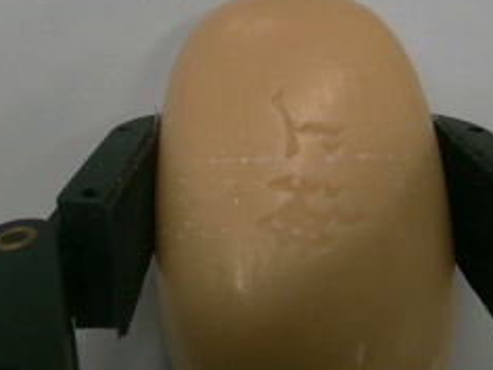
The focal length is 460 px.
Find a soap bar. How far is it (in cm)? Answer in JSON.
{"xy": [303, 212], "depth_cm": 7.1}
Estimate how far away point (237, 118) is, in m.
0.08
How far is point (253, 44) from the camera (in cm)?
8.4
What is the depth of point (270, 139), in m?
0.08
